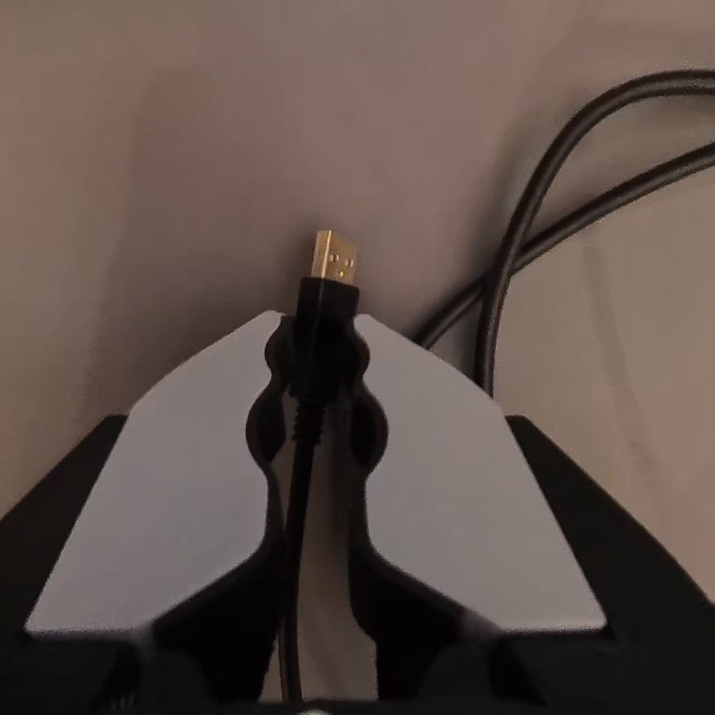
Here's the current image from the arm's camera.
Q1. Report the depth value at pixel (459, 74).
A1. Maybe 5.8 in.

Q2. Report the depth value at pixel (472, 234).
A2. Maybe 5.8 in.

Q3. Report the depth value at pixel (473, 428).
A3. Maybe 3.8 in.

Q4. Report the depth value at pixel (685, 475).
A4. Maybe 5.4 in.

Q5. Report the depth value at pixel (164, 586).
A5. Maybe 2.6 in.

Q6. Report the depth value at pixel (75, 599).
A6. Maybe 2.6 in.

